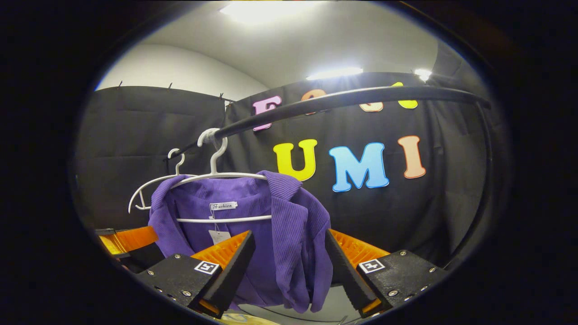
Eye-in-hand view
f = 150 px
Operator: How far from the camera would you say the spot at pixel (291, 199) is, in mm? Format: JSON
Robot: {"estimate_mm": 243}
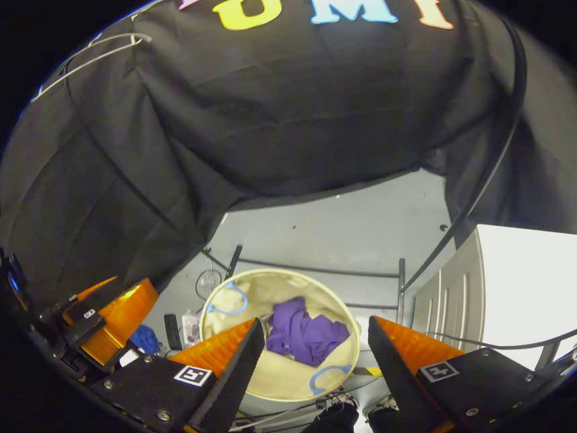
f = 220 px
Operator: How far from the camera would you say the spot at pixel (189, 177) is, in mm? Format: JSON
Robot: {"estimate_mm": 1168}
